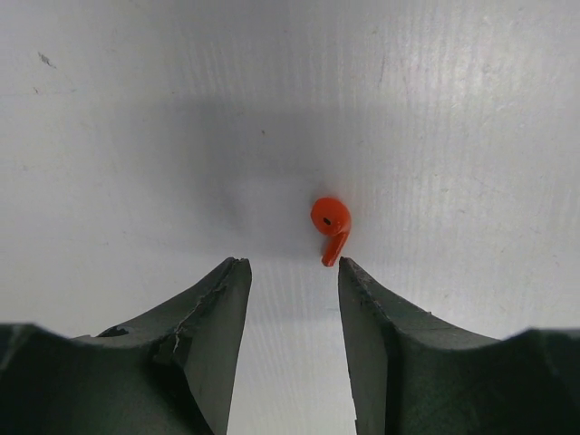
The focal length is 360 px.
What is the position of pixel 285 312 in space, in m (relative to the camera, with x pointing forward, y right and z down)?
(0.177, -0.003, 0.045)

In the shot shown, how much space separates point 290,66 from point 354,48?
0.023 meters

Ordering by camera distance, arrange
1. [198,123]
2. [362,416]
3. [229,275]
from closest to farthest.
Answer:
[362,416] < [229,275] < [198,123]

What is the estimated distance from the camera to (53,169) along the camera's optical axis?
157mm

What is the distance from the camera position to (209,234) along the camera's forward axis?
0.162 metres

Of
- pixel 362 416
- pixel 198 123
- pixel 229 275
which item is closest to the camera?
pixel 362 416

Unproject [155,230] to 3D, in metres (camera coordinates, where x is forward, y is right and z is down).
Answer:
(0.165, -0.063, 0.004)

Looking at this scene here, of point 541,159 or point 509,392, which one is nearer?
point 509,392

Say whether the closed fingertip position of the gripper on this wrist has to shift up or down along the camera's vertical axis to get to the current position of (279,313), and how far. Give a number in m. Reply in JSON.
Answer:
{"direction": "down", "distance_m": 0.028}

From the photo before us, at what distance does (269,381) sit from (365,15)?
0.184 metres

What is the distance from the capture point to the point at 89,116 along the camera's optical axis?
0.474 ft

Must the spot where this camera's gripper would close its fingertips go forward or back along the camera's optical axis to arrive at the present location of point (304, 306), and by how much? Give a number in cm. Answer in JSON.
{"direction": "forward", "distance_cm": 2.5}

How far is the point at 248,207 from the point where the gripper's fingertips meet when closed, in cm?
3.1

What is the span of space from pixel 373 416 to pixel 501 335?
122 mm

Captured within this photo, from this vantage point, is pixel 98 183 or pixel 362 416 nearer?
pixel 362 416

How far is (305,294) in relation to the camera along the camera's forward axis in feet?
0.563

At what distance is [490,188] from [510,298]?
0.186 feet

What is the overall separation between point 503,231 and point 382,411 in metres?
0.108

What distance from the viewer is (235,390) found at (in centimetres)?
20.7

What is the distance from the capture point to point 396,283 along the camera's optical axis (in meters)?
0.163

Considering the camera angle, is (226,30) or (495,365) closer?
(495,365)

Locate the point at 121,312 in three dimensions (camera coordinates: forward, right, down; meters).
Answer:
(0.190, -0.091, 0.049)

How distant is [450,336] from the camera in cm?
6.8

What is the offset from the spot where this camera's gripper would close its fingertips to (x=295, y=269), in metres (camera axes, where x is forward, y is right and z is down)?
(0.016, 0.002, 0.005)

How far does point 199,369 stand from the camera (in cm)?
8.1

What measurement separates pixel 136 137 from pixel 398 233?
0.117m

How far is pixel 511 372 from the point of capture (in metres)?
0.035
